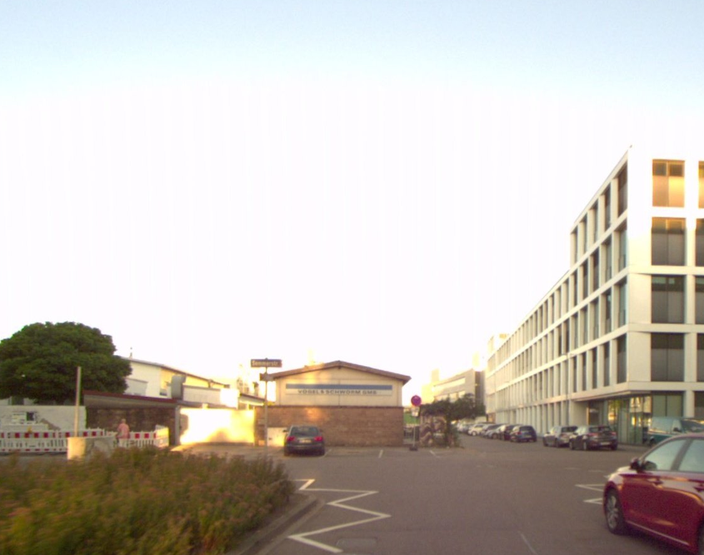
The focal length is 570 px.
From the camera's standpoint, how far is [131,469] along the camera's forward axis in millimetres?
9528

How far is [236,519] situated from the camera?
5982mm

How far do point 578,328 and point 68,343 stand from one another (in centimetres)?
3411

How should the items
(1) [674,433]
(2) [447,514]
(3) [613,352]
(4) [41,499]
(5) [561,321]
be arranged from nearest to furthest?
1. (4) [41,499]
2. (2) [447,514]
3. (1) [674,433]
4. (3) [613,352]
5. (5) [561,321]

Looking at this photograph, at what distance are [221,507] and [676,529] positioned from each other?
5.18 m

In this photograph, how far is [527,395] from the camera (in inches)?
2543

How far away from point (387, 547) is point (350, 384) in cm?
2489

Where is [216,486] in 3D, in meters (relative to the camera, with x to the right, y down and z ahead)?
(-1.92, 2.96, 7.96)

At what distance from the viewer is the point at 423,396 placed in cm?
2872

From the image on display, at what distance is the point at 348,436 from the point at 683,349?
20.3 metres

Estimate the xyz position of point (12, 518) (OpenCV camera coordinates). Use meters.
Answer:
(-3.00, 2.16, 5.12)

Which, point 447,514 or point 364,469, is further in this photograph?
point 364,469

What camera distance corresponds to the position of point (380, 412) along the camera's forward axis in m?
31.1

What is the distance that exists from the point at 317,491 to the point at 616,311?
1102 inches

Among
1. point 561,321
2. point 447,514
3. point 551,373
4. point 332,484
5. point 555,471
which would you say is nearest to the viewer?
point 447,514

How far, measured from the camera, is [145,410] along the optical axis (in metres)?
31.4

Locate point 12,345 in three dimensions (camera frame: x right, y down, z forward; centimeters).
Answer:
(-1769, 395, 3280)

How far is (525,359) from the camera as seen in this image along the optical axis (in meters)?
68.1

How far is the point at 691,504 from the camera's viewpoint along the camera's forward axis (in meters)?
4.95

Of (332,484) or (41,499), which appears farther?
(332,484)

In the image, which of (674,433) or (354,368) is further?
(354,368)

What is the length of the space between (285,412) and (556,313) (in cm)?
3023

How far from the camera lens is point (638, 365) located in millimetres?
31087
